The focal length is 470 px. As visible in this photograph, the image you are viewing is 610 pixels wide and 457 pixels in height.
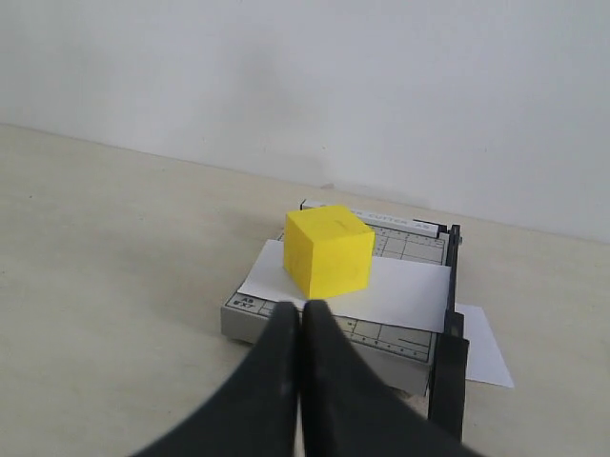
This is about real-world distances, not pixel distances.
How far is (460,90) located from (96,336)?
1.647 ft

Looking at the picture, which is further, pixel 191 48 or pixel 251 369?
pixel 191 48

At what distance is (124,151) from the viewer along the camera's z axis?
845 millimetres

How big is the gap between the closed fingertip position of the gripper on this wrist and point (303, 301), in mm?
291

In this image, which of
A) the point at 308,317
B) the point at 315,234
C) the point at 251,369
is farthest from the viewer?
the point at 315,234

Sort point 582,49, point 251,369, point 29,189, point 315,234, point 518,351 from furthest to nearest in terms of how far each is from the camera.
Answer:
point 29,189 > point 582,49 > point 518,351 > point 315,234 > point 251,369

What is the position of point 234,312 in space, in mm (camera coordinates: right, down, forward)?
(-58, 88, 397)

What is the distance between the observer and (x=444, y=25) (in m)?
0.58

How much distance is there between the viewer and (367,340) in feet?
1.21

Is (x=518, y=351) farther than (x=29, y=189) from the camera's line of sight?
No

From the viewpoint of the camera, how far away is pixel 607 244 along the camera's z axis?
2.026 feet

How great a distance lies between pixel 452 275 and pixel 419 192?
250mm

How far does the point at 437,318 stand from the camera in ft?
1.30

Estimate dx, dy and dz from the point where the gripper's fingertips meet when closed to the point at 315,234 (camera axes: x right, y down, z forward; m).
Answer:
(0.011, -0.010, 0.276)

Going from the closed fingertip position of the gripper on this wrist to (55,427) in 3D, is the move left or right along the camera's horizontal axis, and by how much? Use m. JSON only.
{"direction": "left", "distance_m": 0.172}

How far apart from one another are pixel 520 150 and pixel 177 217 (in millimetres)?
455

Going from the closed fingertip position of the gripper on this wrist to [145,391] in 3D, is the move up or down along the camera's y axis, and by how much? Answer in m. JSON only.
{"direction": "down", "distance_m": 0.108}

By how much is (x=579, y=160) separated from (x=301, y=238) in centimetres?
40.0

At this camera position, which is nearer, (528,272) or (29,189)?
(528,272)

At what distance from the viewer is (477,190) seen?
65.2 centimetres

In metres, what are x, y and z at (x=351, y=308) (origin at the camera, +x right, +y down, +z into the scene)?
(0.041, 0.086, 0.403)

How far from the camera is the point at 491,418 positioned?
1.167ft

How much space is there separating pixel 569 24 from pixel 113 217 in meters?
0.59

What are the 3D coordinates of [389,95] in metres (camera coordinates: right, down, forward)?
(0.117, -0.154, 0.641)

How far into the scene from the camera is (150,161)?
2.649 feet

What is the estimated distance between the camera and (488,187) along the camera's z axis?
644 mm

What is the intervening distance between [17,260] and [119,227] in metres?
0.12
